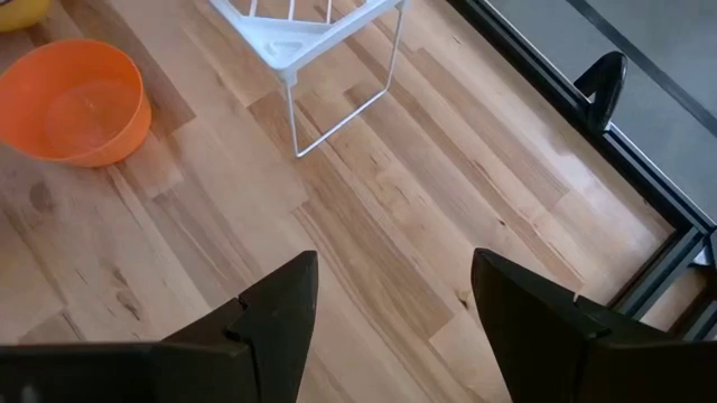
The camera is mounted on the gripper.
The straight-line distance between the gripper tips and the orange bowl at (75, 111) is 39.3 cm.
